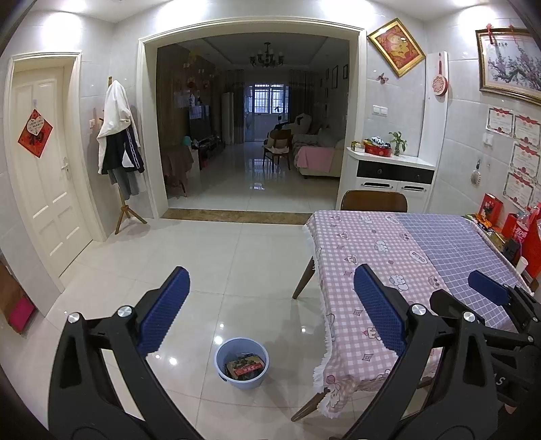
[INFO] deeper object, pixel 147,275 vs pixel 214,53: pixel 214,53
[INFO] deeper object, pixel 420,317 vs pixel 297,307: pixel 297,307
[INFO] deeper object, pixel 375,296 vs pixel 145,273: pixel 145,273
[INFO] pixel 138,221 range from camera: 2.23 metres
